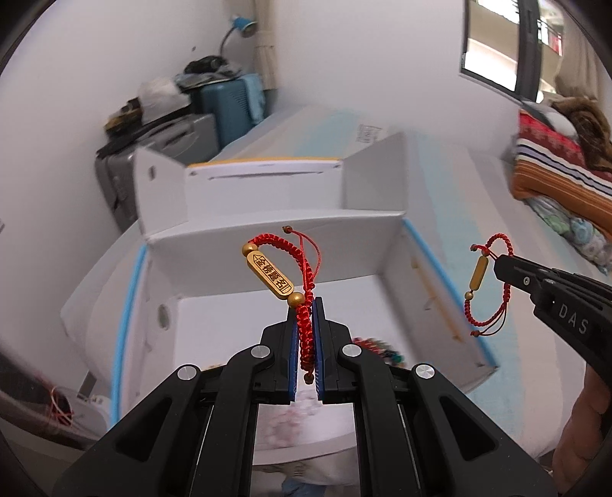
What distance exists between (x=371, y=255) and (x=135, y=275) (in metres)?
0.307

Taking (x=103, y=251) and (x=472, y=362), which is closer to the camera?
(x=472, y=362)

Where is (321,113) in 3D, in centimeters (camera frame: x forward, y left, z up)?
(102.5, -8.3, 68.3)

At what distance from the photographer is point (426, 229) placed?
18.90 inches

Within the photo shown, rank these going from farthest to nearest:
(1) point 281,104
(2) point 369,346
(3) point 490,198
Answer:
(1) point 281,104 → (3) point 490,198 → (2) point 369,346

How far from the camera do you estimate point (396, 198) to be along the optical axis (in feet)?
1.024

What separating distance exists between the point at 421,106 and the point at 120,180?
1.326m

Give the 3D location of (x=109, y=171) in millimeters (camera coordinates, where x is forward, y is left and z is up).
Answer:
(496, 587, 241)

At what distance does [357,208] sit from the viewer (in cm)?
45.0

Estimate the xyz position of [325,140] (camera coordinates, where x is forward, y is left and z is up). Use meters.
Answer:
(0.847, -0.082, 0.434)

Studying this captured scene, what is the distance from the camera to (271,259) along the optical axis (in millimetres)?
300

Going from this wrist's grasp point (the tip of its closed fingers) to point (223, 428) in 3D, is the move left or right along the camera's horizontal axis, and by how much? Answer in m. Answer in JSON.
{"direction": "left", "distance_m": 0.019}

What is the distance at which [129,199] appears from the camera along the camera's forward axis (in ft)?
1.831

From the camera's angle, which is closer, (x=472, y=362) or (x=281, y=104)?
(x=472, y=362)

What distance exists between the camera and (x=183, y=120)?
0.680 meters

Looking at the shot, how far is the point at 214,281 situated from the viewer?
306mm

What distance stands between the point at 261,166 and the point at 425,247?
1.156 feet

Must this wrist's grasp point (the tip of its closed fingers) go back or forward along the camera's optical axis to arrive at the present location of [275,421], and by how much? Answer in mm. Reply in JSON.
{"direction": "forward", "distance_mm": 80}

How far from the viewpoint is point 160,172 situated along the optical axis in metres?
0.294

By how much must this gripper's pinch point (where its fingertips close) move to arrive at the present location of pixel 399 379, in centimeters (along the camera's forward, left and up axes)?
(-6.4, -3.3, -0.9)

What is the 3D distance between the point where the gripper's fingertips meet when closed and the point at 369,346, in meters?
0.180

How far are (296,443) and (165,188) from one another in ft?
1.282

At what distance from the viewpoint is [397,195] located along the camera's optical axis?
12.12 inches

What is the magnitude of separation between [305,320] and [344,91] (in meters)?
1.265

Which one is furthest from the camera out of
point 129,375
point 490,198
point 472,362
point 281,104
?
point 281,104

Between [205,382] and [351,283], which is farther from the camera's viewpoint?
[351,283]

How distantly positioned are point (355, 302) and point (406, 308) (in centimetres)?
7.7
